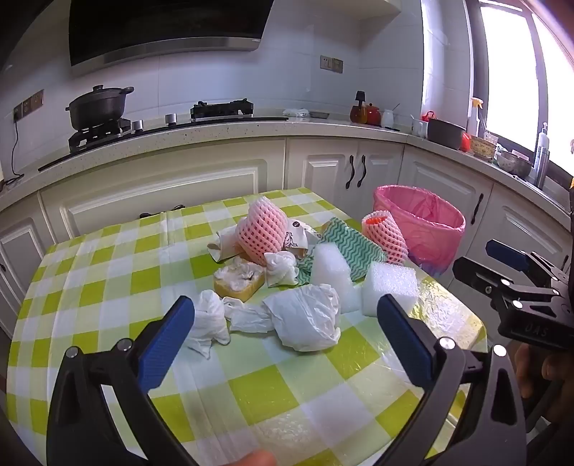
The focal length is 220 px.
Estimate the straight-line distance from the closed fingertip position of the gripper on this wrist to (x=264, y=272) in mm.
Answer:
190

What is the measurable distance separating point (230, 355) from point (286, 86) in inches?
49.04

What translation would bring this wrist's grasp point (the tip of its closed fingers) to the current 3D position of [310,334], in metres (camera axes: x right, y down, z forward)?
(0.025, 0.063, 0.074)

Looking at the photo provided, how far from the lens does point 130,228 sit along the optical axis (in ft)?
1.433

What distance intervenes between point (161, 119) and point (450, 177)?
1.292m

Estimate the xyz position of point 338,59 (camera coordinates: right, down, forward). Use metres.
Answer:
(0.330, -1.106, 1.031)

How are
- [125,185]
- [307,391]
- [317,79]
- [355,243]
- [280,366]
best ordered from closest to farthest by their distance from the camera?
1. [307,391]
2. [280,366]
3. [355,243]
4. [125,185]
5. [317,79]

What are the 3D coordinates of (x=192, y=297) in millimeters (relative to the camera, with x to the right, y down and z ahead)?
(-134, 88, 290)

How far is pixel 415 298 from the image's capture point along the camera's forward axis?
240mm

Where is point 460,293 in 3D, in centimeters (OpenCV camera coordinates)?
(76.5, 25.1, 72.5)

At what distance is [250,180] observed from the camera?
0.610 meters

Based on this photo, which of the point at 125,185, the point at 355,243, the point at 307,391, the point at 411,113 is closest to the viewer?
the point at 307,391

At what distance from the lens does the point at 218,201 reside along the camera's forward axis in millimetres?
567

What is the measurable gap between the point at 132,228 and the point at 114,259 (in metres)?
0.118

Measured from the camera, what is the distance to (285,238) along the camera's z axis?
360mm

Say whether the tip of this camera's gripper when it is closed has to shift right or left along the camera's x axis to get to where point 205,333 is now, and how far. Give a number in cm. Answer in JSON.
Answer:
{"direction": "left", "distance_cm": 8.6}

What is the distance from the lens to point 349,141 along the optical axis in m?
0.697

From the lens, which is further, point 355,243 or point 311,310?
point 355,243

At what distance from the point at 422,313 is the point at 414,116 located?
109.9 cm

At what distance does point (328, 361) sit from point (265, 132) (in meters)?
0.524

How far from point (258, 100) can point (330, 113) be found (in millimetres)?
443

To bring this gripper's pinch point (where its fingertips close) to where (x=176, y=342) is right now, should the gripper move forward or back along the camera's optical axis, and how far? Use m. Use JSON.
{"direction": "back", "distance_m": 0.044}

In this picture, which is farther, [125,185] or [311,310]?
[125,185]

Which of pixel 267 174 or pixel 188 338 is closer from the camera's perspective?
pixel 188 338

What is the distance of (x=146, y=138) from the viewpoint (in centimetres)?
39.3

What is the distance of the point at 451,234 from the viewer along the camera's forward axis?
1.139ft

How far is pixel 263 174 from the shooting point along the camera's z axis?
2.049 ft
